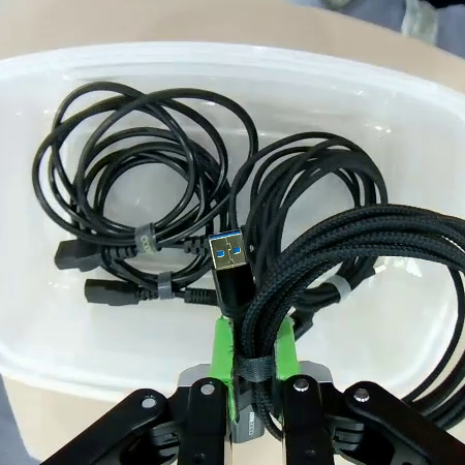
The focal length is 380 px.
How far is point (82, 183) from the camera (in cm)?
23.9
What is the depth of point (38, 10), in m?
0.23
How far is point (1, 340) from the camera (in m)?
0.22
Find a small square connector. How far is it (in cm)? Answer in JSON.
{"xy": [227, 247], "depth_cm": 13.5}
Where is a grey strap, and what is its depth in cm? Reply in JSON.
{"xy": [145, 234], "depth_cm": 25.2}
